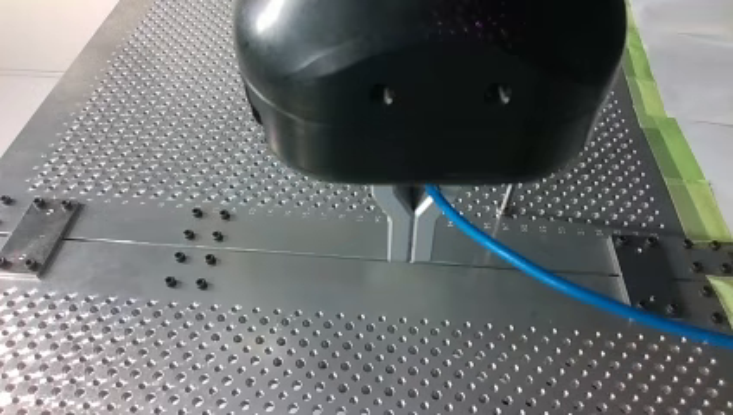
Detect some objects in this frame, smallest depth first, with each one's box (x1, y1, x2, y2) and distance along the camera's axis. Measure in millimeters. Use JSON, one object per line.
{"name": "black screw", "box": [664, 303, 681, 316], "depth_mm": 503}
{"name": "green tape", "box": [624, 5, 733, 242], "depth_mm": 604}

